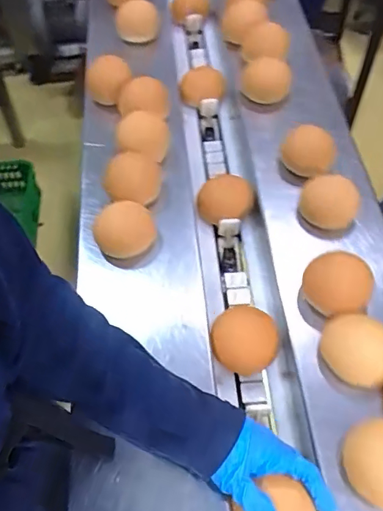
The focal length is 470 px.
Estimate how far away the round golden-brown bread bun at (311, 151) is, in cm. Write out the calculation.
Opposite edges: (279, 151), (336, 151)
True span ≈ 7.9 cm
Span in pixels = 336 − 279 = 57 px
Distance from the camera = focal length × true span / span in pixels = 470 × 7.9 / 57 = 65.1 cm
